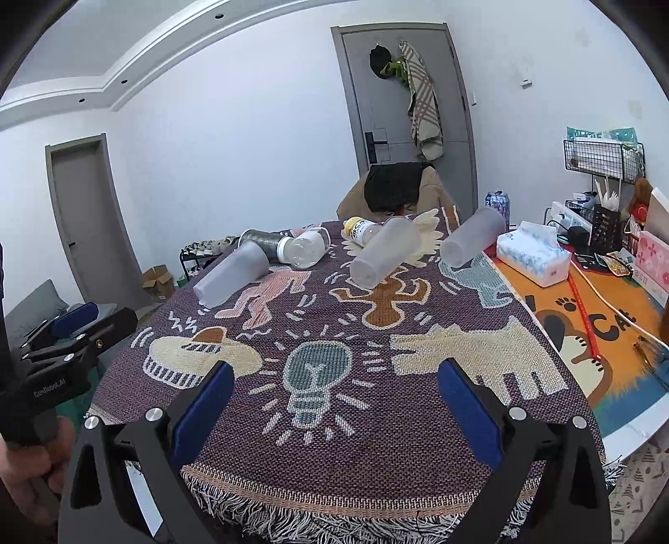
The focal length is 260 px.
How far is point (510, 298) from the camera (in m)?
0.310
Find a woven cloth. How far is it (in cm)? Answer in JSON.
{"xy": [335, 439], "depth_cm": 19.8}
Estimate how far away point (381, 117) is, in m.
1.518
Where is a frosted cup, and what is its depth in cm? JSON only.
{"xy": [398, 239], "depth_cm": 45.7}
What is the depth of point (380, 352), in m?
0.287
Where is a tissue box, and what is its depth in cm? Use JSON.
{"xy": [530, 248], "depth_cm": 35.1}
